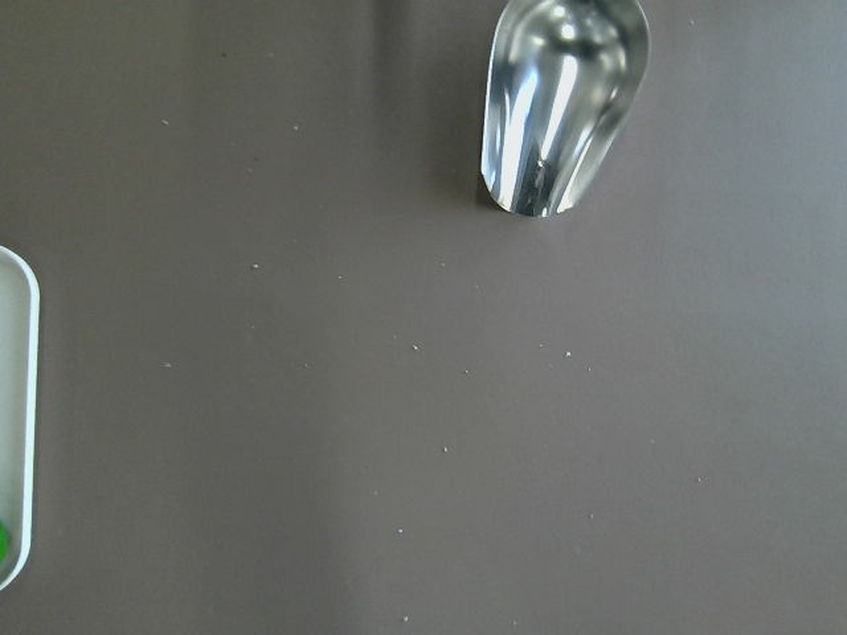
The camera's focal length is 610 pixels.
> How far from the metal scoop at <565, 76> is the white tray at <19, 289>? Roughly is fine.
38 cm
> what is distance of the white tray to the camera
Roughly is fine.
39 cm
